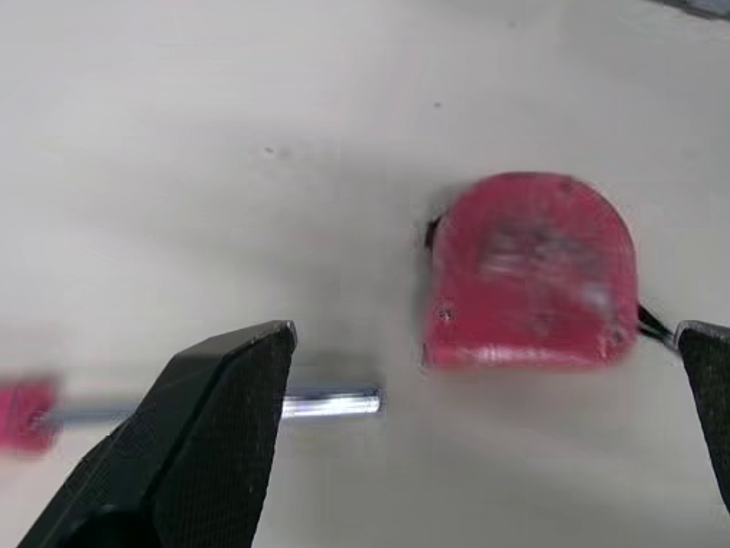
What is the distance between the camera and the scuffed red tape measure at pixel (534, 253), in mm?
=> Somewhere near 147 mm.
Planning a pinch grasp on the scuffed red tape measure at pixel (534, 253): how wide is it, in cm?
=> Probably around 5.3 cm.
